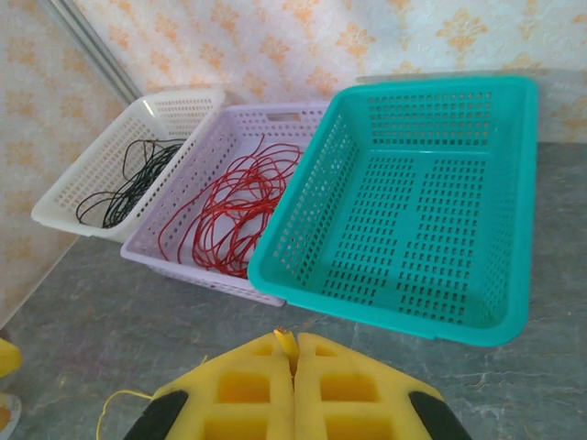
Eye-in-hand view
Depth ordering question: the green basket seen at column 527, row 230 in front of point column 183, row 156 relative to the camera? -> yes
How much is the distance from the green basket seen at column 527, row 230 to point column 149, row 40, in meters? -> 0.716 m
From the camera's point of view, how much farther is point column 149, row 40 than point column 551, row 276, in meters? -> 0.310 m
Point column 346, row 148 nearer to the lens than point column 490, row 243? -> no
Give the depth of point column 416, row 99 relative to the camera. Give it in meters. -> 0.504 m
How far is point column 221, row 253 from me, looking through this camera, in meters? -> 0.558 m
